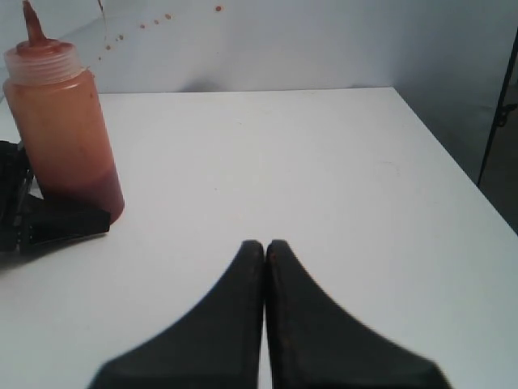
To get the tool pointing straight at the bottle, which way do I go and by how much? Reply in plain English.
Move 17.3 cm left and 2.4 cm up.
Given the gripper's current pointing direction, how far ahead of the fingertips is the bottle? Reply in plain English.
Around 24.2 cm forward.
